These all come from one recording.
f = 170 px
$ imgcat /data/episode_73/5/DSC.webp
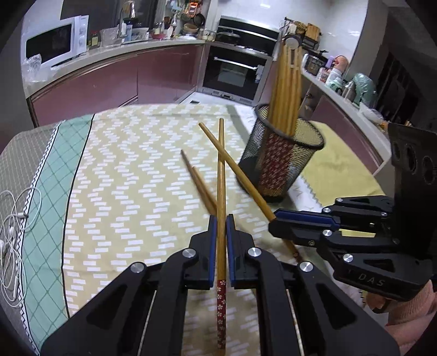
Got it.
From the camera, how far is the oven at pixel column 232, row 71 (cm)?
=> 193 centimetres
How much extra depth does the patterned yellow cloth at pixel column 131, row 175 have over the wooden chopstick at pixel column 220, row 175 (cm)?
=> 4 centimetres
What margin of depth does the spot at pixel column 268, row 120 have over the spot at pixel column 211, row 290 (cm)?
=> 6 centimetres
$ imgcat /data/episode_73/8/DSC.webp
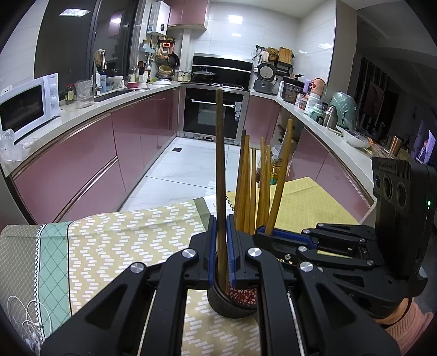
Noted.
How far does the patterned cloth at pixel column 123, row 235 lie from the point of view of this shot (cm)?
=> 25 centimetres
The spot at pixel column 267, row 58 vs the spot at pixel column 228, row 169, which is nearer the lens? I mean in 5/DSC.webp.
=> the spot at pixel column 228, row 169
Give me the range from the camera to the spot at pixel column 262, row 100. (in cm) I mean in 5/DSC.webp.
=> 210 centimetres
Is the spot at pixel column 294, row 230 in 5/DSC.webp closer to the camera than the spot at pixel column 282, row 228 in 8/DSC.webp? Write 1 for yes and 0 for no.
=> 1
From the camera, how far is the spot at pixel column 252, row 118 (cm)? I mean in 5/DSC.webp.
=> 34 centimetres
